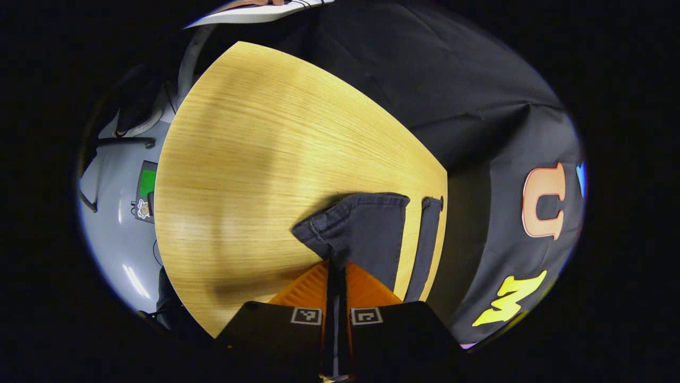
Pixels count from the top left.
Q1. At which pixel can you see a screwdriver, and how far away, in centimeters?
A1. I'd need a view that shows the screwdriver, and this one doesn't.

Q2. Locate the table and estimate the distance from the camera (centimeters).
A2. (249, 149), 10.1 centimetres

